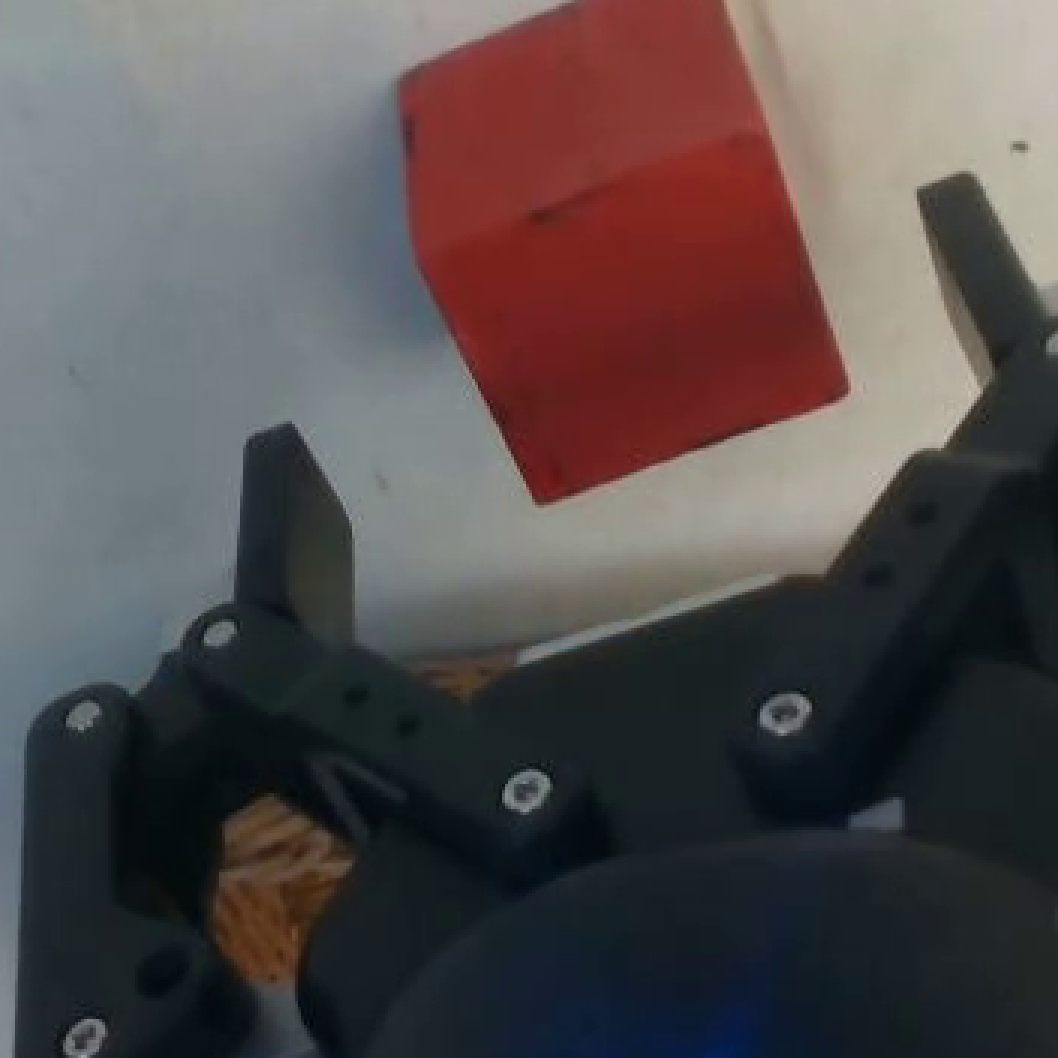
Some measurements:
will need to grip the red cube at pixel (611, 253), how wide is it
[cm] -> 4.7 cm
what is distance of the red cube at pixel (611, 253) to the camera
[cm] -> 24.1 cm
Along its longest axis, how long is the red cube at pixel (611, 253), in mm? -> 66 mm
